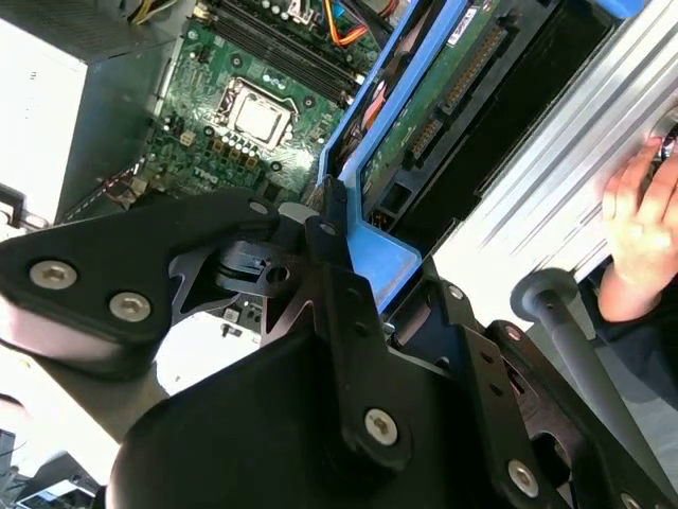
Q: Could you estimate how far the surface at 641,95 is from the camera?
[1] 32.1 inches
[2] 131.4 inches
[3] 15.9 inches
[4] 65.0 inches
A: 3
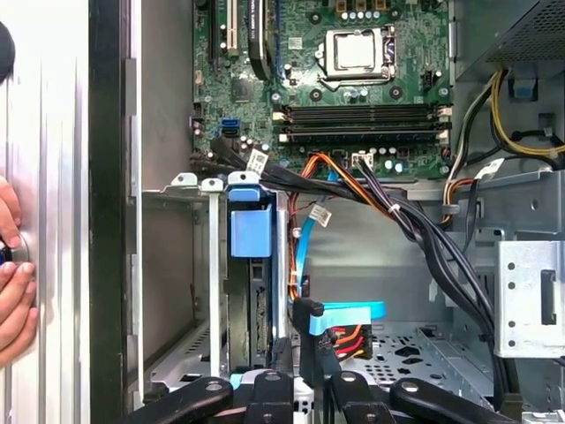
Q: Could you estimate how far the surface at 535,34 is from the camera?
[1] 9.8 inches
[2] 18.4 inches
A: 1
